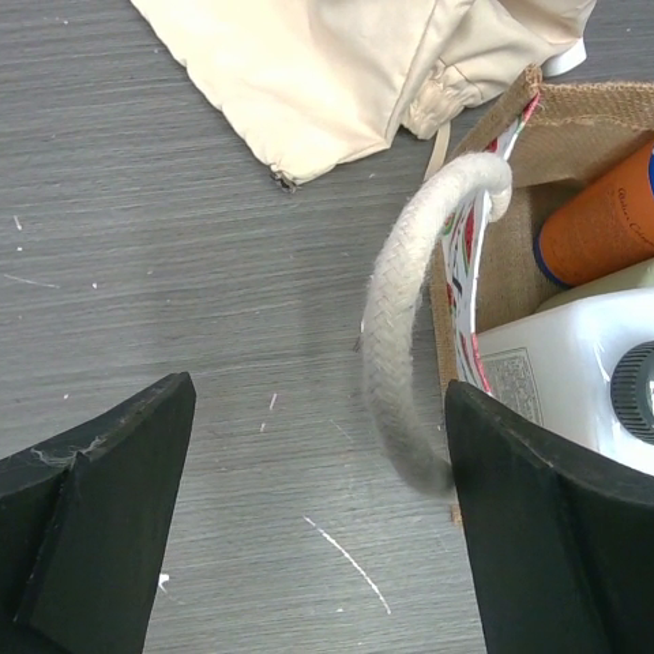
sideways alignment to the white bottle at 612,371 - 10 cm right
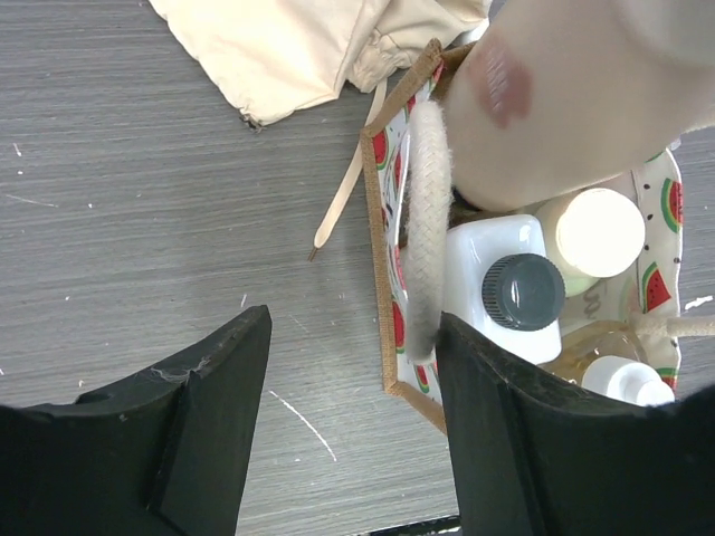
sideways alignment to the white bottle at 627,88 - 9 cm right
